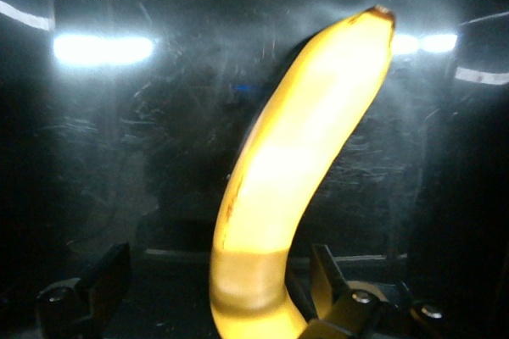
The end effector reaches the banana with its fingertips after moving 45 mm right, 87 mm up and 34 mm back.
